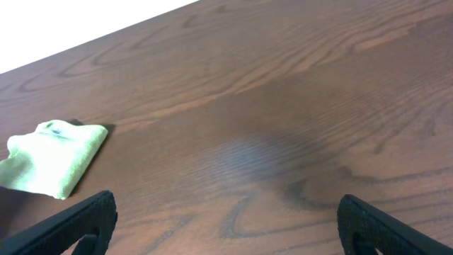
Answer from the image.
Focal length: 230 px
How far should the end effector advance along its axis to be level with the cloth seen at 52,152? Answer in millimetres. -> About 248 millimetres.
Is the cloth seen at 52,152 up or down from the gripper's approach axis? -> Down.
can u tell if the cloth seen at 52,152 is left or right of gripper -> Left.
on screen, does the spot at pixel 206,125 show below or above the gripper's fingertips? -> Above.
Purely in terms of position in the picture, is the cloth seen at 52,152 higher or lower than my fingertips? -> Higher.
